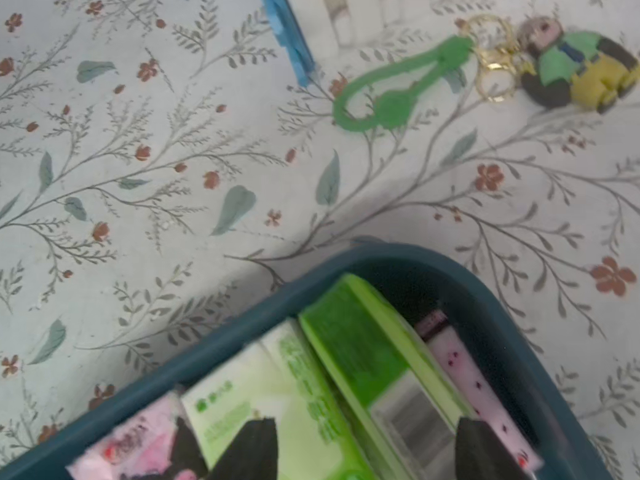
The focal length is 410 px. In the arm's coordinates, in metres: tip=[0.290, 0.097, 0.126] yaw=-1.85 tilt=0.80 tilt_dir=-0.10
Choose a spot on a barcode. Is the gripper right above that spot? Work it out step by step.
Barcode: at (420, 429)
Spot straight below the gripper: (386, 425)
Offset right in the image ~ 0.011 m
Offset up in the image ~ -0.001 m
Image right, in the arm's axes = (cos(yaw), sin(yaw)) = (cos(-1.85), sin(-1.85)) = (-0.276, -0.961)
Image up, in the arm's axes = (-sin(yaw), cos(yaw)) = (0.961, -0.276)
Move = offset right * image right + offset up * image up = 0.011 * (-0.276, -0.961) + (-0.001) * (0.961, -0.276) = (-0.004, -0.010) m
New position = tip + move = (0.290, 0.097) + (-0.004, -0.010) = (0.286, 0.087) m
Distance to move = sqrt((-0.004)**2 + (-0.010)**2) = 0.011 m
Lined up (within 0.02 m)? 0.011 < 0.02, so yes
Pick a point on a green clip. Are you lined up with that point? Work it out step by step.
Green clip: at (392, 97)
Spot straight below the gripper: (386, 425)
Offset right in the image ~ -0.005 m
Offset up in the image ~ 0.158 m
Image right, in the arm's axes = (cos(yaw), sin(yaw)) = (cos(-1.85), sin(-1.85)) = (-0.276, -0.961)
Image up, in the arm's axes = (-sin(yaw), cos(yaw)) = (0.961, -0.276)
Move = offset right * image right + offset up * image up = -0.005 * (-0.276, -0.961) + 0.158 * (0.961, -0.276) = (0.153, -0.039) m
New position = tip + move = (0.290, 0.097) + (0.153, -0.039) = (0.443, 0.058) m
Distance to move = sqrt(0.153**2 + (-0.039)**2) = 0.158 m
Lined up (within 0.02 m)? 0.158 >= 0.02, so no
